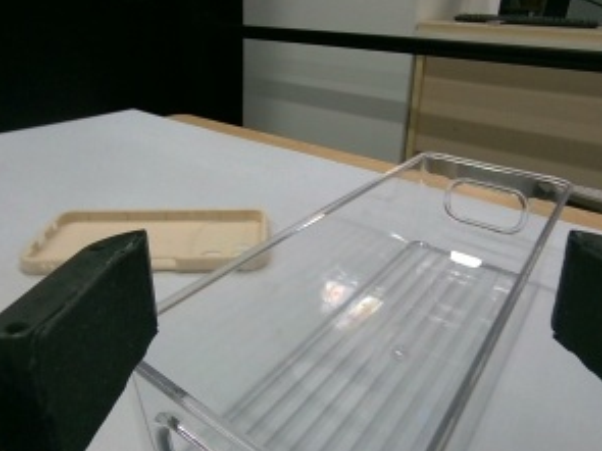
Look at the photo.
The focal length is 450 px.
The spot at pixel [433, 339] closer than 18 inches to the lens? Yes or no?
yes
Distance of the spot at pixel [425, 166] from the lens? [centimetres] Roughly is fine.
approx. 30 centimetres
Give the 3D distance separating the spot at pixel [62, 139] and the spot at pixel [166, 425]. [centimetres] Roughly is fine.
approx. 54 centimetres
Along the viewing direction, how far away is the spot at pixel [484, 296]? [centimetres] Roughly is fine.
approx. 28 centimetres
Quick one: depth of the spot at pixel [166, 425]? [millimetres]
approx. 137 millimetres
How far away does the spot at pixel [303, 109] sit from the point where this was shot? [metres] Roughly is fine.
approx. 1.79 metres
